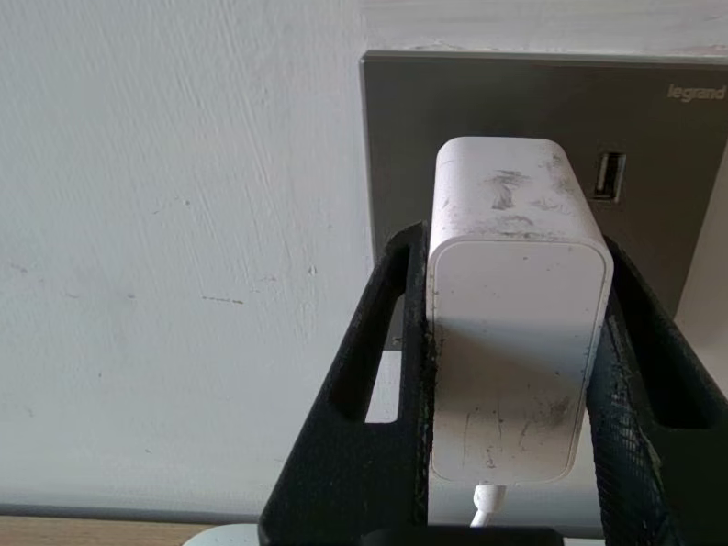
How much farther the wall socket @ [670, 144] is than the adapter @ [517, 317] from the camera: 4 centimeters.
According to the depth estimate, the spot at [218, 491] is 25 centimeters from the camera.
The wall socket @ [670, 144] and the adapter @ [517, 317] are 8 centimeters apart.
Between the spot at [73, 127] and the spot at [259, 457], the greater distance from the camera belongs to the spot at [259, 457].
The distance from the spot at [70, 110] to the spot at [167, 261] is 5 centimeters.
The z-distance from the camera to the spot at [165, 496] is 26 centimeters.
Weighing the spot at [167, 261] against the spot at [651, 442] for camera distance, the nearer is the spot at [651, 442].
